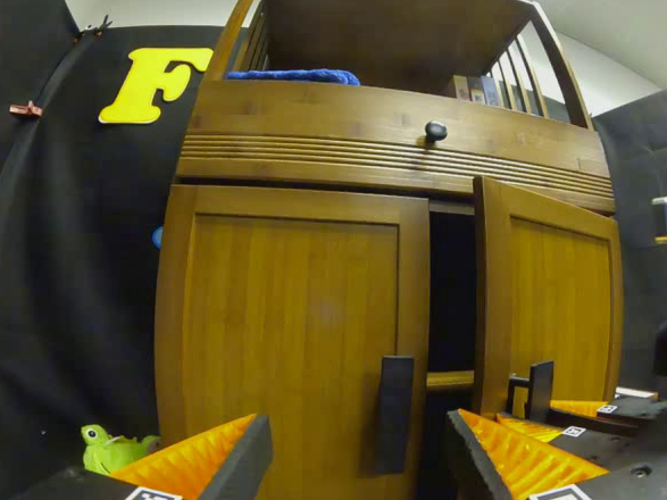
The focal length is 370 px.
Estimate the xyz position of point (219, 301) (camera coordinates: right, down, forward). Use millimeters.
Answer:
(-112, 57, 342)

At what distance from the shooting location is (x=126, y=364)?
27.82 inches

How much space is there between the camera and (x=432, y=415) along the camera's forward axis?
333mm

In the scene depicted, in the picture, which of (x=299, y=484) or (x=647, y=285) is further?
(x=647, y=285)

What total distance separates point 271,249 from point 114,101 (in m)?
0.835

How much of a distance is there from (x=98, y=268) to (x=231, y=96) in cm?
60.2

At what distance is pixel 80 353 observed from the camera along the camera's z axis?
0.685 m

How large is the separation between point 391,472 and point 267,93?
1.627 feet

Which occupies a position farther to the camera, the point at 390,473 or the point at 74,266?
the point at 74,266

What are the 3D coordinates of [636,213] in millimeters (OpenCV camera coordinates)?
(1122, -154, 1000)

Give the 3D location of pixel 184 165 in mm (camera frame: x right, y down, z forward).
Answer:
(-164, -104, 365)

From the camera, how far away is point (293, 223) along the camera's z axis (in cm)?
36.3

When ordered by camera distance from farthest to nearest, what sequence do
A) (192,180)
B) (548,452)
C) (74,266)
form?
(74,266), (192,180), (548,452)

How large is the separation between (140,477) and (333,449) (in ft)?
0.952

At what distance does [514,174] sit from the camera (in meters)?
0.395

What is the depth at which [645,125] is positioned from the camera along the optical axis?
3.163 ft

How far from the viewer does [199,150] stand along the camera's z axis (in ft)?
1.223

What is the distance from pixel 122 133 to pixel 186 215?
0.664 meters

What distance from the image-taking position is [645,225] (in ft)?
3.148

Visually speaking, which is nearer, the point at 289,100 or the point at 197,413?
the point at 197,413

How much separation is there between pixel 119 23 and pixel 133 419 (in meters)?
1.453

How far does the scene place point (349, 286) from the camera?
35.5 centimetres

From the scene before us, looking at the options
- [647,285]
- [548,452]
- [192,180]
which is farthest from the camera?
[647,285]
